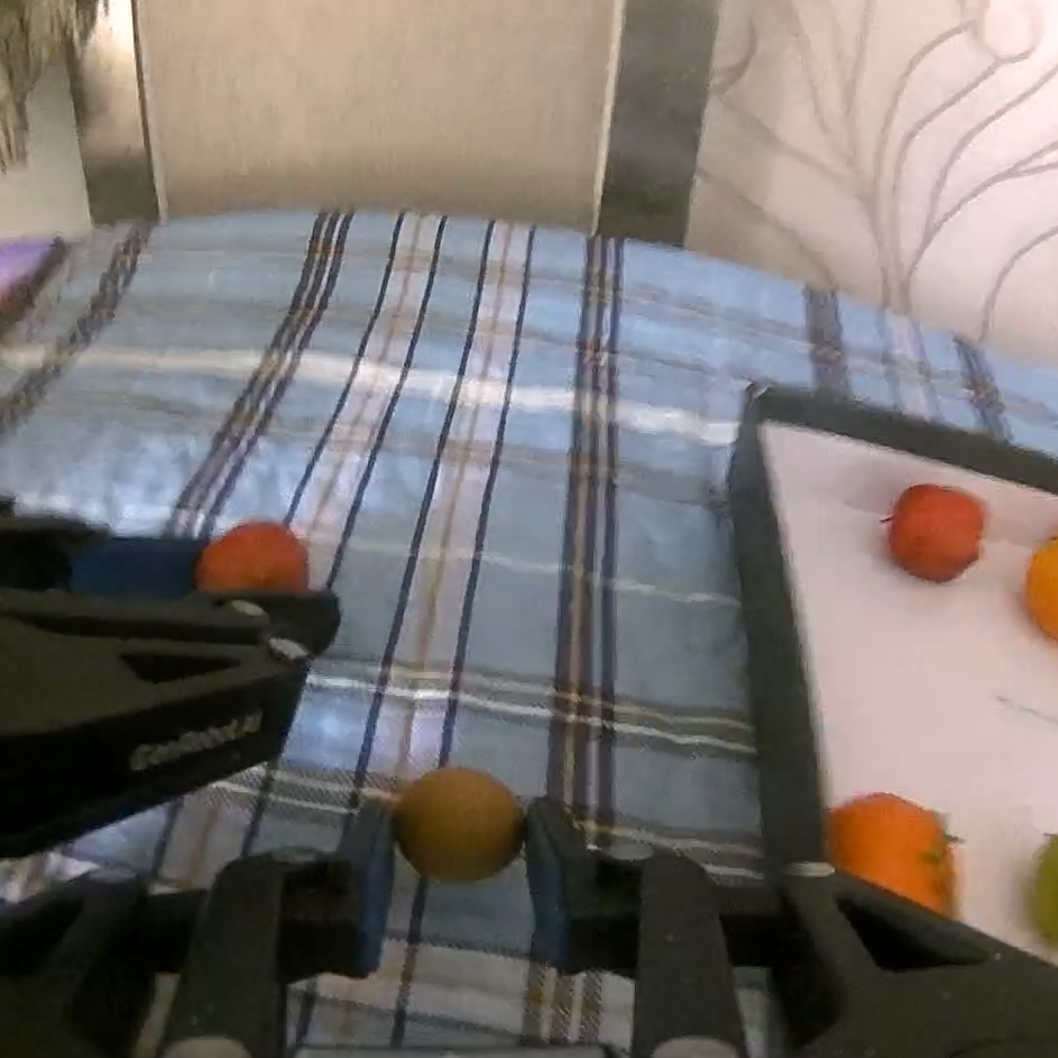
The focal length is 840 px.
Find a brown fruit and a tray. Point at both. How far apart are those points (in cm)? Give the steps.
Brown fruit: at (460, 842), depth ≈ 13.8 cm
Tray: at (778, 645), depth ≈ 19.1 cm
Gap in the image plane ≈ 8.3 cm
Depth gap = 19.1 − 13.8 = 5.3 cm
Straight-line distance = √(gap in the image plane² + depth gap²) = √(8.3² + 5.3²) = 9.8 cm
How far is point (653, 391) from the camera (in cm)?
31.6
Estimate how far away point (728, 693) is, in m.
0.220
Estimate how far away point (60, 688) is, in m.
0.102
